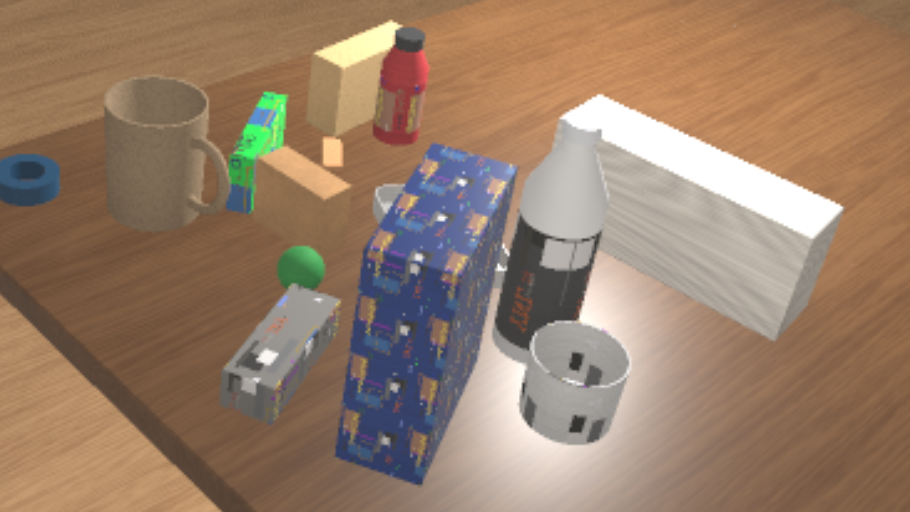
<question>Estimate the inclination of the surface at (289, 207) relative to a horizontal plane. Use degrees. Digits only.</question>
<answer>90</answer>
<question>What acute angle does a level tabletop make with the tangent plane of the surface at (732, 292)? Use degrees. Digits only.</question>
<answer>90</answer>
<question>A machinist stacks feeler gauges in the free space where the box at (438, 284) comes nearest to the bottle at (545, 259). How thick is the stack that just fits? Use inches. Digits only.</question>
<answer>1.0</answer>
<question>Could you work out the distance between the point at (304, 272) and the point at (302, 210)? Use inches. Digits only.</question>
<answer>2.9</answer>
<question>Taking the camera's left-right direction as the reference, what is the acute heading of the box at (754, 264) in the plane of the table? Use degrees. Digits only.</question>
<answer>36</answer>
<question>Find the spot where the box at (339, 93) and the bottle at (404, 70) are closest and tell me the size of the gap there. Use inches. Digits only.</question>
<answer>0.4</answer>
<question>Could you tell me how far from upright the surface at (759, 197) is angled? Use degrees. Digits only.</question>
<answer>89</answer>
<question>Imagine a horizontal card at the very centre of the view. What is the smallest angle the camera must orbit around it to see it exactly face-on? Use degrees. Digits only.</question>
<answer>55</answer>
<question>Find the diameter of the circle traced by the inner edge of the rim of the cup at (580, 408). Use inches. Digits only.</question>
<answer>2.9</answer>
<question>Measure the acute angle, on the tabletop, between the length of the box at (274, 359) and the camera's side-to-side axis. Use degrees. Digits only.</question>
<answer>71</answer>
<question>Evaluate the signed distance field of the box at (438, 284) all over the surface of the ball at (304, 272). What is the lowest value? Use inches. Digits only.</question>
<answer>3.2</answer>
